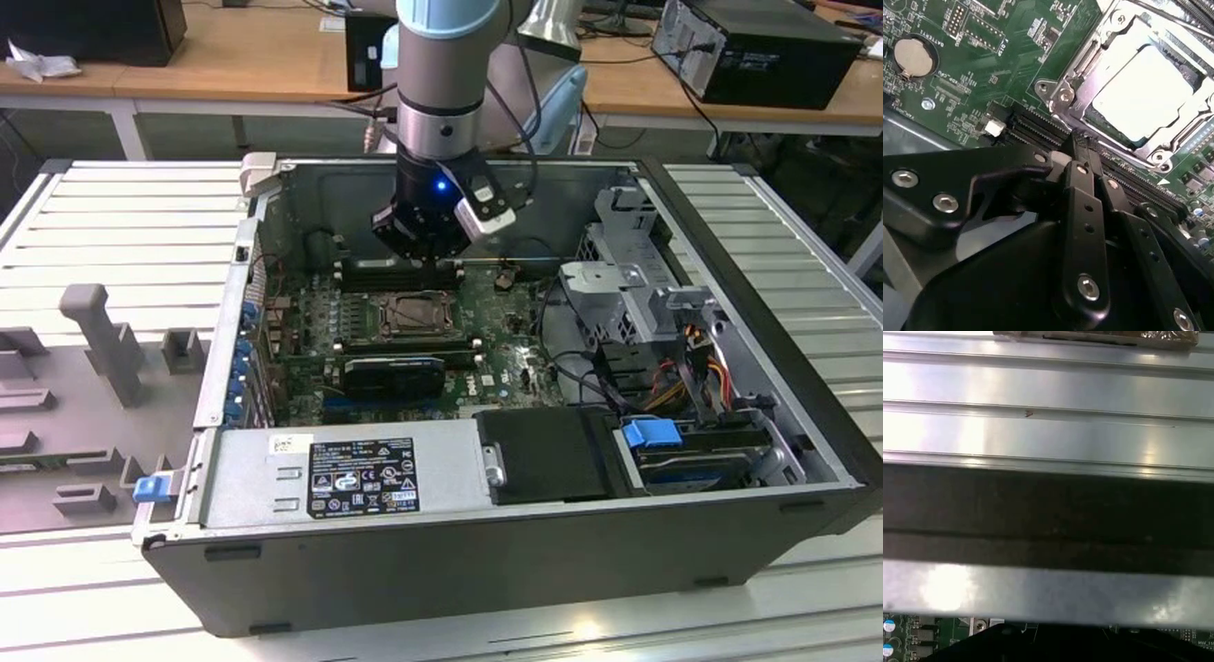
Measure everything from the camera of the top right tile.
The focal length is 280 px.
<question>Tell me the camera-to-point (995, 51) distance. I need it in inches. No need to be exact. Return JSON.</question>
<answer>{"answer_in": 6}</answer>
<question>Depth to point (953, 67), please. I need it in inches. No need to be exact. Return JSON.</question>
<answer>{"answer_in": 6}</answer>
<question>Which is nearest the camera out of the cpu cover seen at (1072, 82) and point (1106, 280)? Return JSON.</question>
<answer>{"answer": "point (1106, 280)"}</answer>
